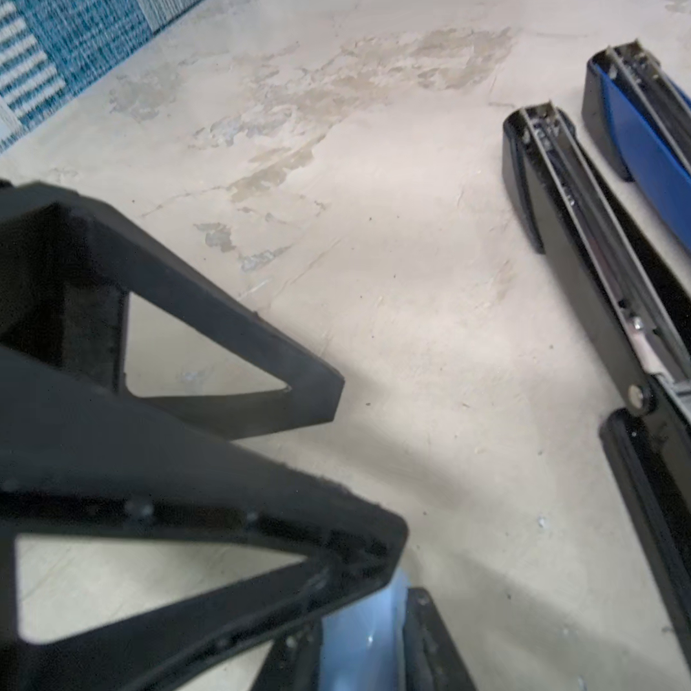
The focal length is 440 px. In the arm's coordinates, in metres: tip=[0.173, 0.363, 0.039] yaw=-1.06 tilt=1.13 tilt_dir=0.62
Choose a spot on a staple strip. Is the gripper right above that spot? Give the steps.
Staple strip: pixel (359, 666)
Going straight down, the gripper lands at: (359, 620)
Error right in the image ≈ 0.000 m
Error up in the image ≈ -0.008 m
Image right, in the arm's axes = (cos(yaw), sin(yaw)) = (cos(-1.06), sin(-1.06)) = (0.489, -0.872)
Image up, in the arm's axes = (-sin(yaw), cos(yaw)) = (0.872, 0.489)
Move = error right × image right + error up × image up = 0.000 × (0.489, -0.872) + (-0.008) × (0.872, 0.489) = (-0.007, -0.004) m
New position = tip + move = (0.173, 0.363) + (-0.007, -0.004) = (0.166, 0.359) m
Distance to move = √((-0.007)² + (-0.004)²) = 0.008 m
Lined up (within 0.02 m)? 0.008 < 0.02, so yes
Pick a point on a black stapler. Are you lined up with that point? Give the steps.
Black stapler: pixel (576, 245)
Going straight down, the gripper lands at: (359, 620)
Error right in the image ≈ 0.075 m
Error up in the image ≈ 0.105 m
Image right, in the arm's axes = (cos(yaw), sin(yaw)) = (cos(-1.06), sin(-1.06)) = (0.489, -0.872)
Image up, in the arm's axes = (-sin(yaw), cos(yaw)) = (0.872, 0.489)
Move = error right × image right + error up × image up = 0.075 × (0.489, -0.872) + 0.105 × (0.872, 0.489) = (0.128, -0.014) m
New position = tip + move = (0.173, 0.363) + (0.128, -0.014) = (0.301, 0.349) m
Distance to move = √(0.128² + (-0.014)²) = 0.129 m
Lined up (within 0.02 m)? 0.129 ≥ 0.02, so no
